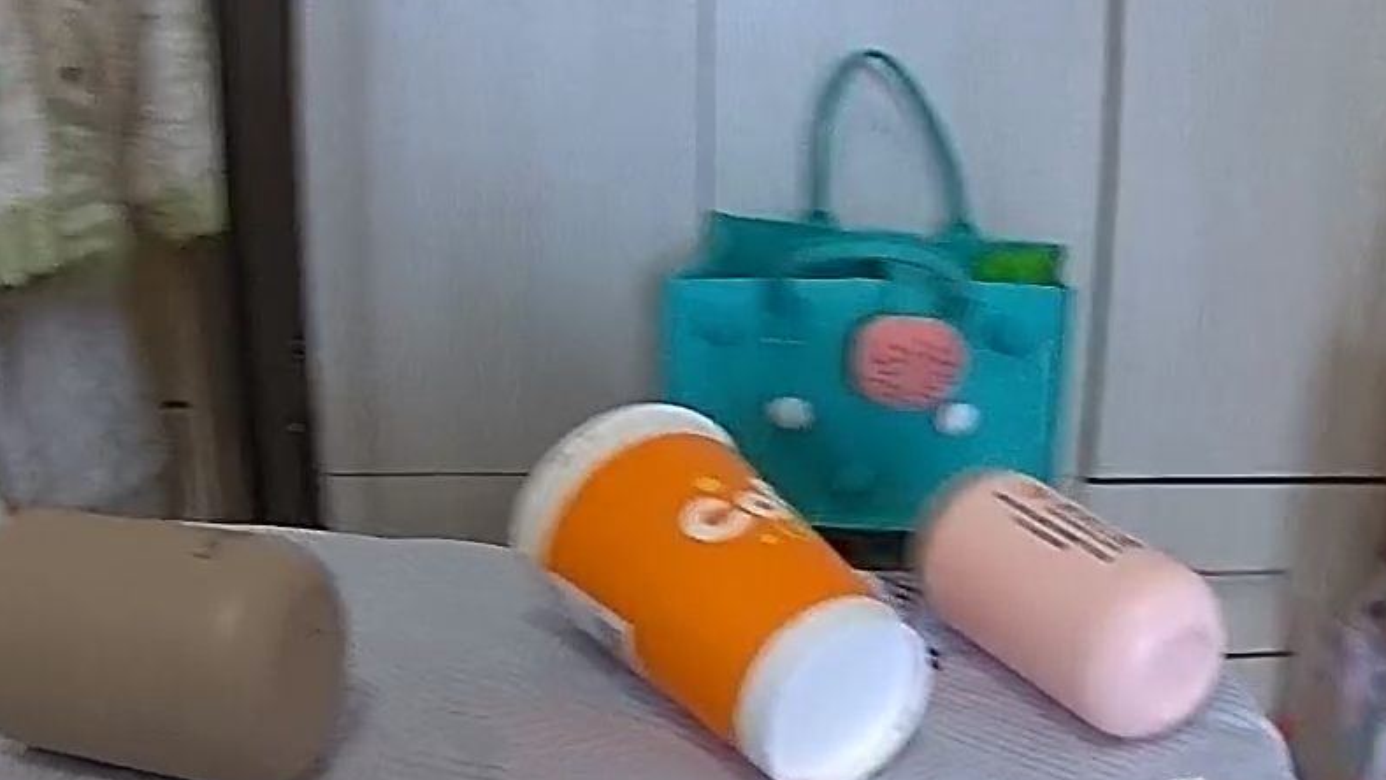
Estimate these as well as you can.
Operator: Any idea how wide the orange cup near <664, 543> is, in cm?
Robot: 6.7 centimeters
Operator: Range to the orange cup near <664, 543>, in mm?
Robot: 396 millimeters
